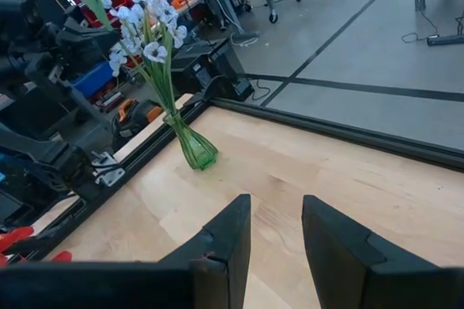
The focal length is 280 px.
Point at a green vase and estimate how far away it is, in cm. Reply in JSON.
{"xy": [200, 151], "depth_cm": 56.0}
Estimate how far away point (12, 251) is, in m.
0.570
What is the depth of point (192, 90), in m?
2.339
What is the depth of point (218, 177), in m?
0.538
